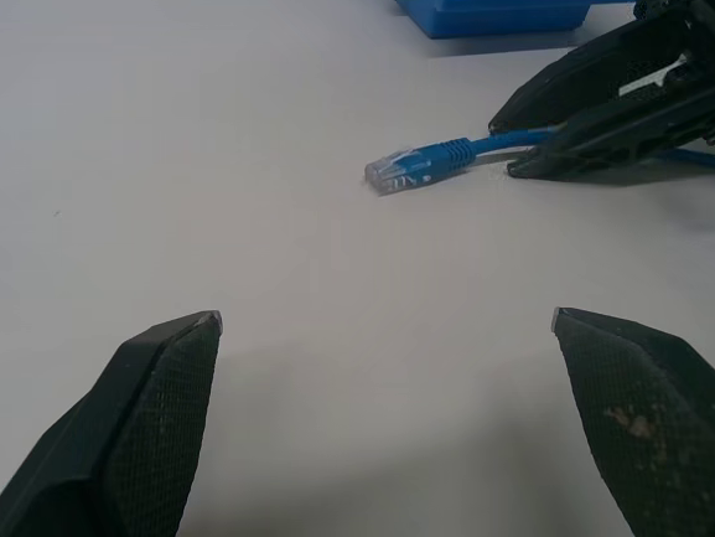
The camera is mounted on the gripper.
- the spot at x=713, y=416/the spot at x=518, y=113 farther from lens: the spot at x=518, y=113
- the spot at x=697, y=22/the spot at x=596, y=328 farther from lens: the spot at x=697, y=22
- the spot at x=600, y=88/the spot at x=428, y=419 farther from lens: the spot at x=600, y=88
- the spot at x=140, y=432 camera distance: 64 mm
- distance the spot at x=596, y=328 to the spot at x=140, y=432: 76 mm
- Distance (the spot at x=697, y=22, the spot at x=600, y=88): 36 mm
